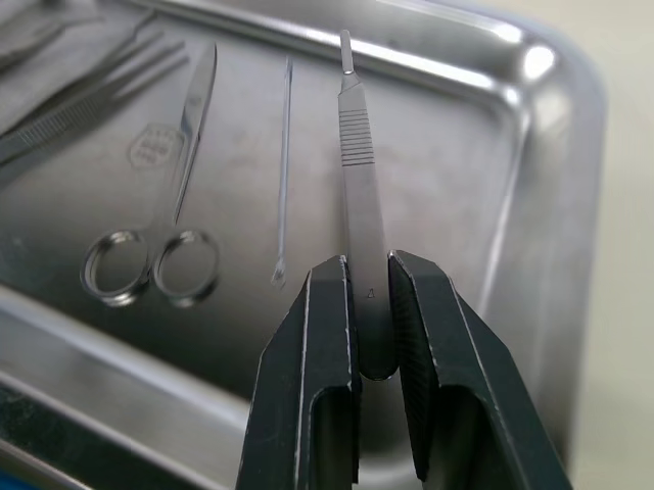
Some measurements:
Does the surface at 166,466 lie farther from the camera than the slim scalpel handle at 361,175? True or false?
False

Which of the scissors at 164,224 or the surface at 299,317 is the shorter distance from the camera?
surface at 299,317

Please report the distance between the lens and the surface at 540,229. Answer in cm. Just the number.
11.7

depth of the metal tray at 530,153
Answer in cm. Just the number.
14.0

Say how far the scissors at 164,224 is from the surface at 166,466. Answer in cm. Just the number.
7.2

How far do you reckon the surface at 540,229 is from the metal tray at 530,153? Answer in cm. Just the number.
3.8

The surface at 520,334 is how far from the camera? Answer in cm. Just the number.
10.3

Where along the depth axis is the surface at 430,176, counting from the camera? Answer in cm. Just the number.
14.0

